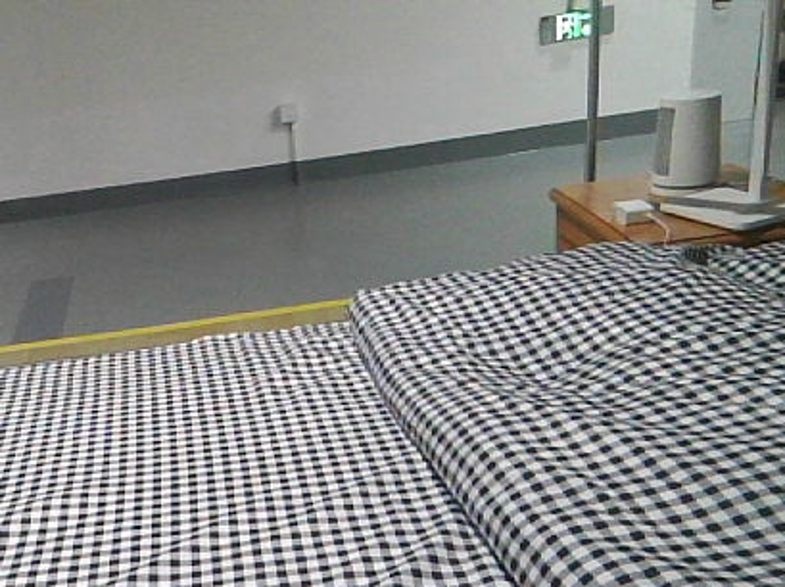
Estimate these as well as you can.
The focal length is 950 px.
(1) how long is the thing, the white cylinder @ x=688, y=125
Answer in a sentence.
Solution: End to end, the white cylinder @ x=688, y=125 spans about 0.18 m.
